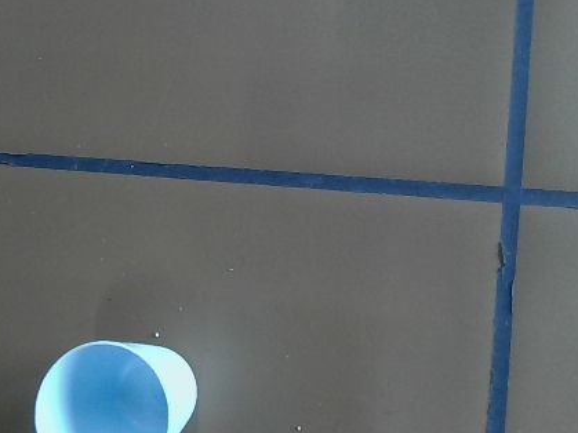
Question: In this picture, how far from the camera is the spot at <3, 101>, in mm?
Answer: 450 mm

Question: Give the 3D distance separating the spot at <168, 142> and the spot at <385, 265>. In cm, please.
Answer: 16.5 cm

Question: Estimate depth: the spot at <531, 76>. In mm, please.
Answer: 400 mm

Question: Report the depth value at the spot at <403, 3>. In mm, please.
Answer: 415 mm

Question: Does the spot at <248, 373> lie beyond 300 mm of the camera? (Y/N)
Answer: Y

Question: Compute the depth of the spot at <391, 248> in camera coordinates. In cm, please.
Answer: 40.2 cm

